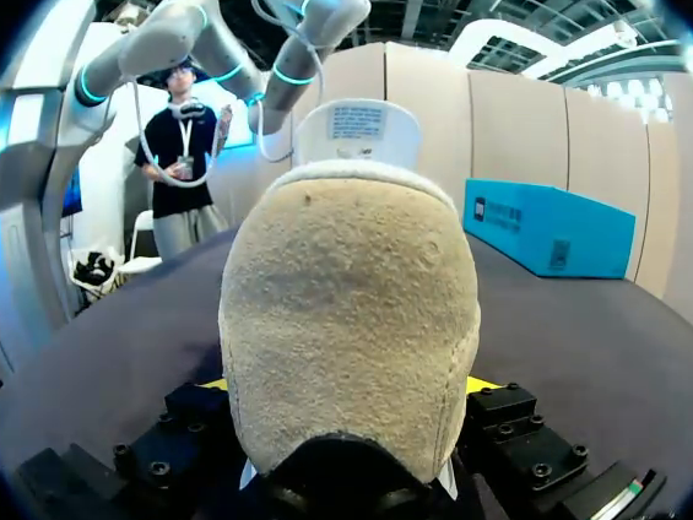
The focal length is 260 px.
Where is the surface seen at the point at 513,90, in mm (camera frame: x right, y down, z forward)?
(1225, -1308, 1316)

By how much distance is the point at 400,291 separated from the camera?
0.176ft

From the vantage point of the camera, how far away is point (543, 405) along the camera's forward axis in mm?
108

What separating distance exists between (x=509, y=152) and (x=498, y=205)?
1.544 m

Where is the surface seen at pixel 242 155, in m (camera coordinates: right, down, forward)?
(-0.840, -0.858, 1.848)

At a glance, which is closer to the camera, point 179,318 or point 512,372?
point 512,372

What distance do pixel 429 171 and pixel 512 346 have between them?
163.4cm

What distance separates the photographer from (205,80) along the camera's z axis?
4.914 feet

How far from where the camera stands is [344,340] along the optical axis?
52 mm

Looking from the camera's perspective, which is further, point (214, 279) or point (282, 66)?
point (282, 66)

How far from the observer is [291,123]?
1.772m

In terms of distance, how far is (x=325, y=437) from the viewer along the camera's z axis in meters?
0.047

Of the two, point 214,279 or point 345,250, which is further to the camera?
point 214,279

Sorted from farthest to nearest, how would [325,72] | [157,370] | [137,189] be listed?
[137,189] → [325,72] → [157,370]

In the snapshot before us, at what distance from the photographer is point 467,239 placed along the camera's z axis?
1.784 ft

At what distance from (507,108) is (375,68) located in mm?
1000

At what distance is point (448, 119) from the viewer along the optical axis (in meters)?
1.525

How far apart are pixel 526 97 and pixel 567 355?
208.1 centimetres

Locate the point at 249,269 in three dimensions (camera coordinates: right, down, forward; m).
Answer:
(-0.023, 0.002, 0.057)

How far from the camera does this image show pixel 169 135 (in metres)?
0.966

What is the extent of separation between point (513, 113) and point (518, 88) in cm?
23.0

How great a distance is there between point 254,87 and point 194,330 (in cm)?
55.3

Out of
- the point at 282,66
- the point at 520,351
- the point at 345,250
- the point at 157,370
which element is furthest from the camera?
the point at 282,66
